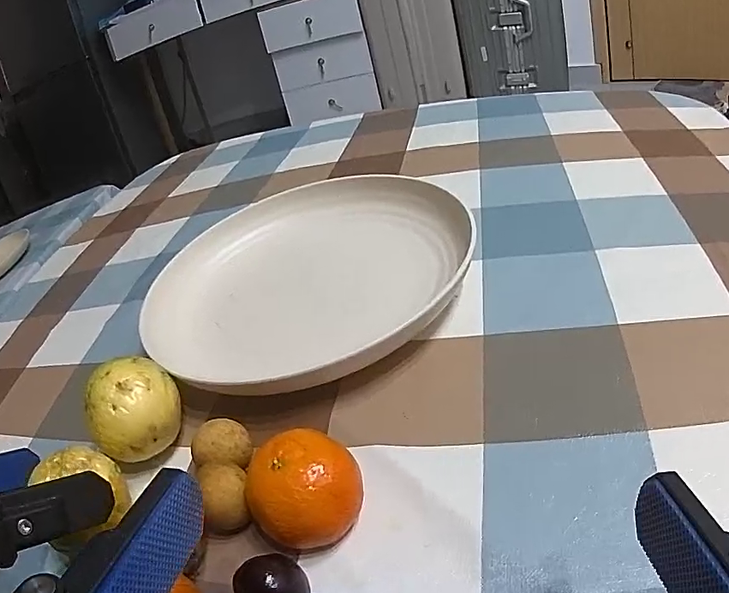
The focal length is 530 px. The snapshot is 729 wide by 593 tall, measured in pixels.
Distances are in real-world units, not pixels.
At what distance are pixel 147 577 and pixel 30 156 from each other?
251.4cm

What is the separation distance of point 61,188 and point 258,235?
2.180 meters

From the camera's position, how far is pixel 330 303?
0.287 meters

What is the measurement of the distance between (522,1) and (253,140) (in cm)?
125.4

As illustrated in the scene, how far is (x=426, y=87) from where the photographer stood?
5.499 ft

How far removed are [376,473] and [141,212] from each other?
429mm

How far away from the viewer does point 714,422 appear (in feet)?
0.553

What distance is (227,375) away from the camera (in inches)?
10.23

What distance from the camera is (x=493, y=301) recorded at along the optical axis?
262 mm

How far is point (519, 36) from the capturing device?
58.52 inches

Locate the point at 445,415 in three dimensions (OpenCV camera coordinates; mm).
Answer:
(33, 49, 211)

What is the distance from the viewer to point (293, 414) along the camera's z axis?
0.762 feet

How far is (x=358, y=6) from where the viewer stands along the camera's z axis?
60.25 inches

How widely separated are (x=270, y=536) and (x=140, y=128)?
2152mm

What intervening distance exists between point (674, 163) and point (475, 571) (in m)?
0.339

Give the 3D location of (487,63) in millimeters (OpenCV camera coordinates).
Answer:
(385, -768, 1571)

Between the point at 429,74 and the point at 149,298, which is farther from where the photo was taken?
the point at 429,74

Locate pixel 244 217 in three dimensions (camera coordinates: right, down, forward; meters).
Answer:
(-0.085, -0.056, 0.364)

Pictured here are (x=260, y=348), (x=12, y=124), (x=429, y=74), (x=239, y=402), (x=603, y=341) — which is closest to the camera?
(x=603, y=341)

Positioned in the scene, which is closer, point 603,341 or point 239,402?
point 603,341

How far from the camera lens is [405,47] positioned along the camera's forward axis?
1.598m

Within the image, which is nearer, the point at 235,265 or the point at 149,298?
the point at 149,298

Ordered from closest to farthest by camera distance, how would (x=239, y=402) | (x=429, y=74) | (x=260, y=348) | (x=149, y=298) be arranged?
(x=239, y=402) < (x=260, y=348) < (x=149, y=298) < (x=429, y=74)
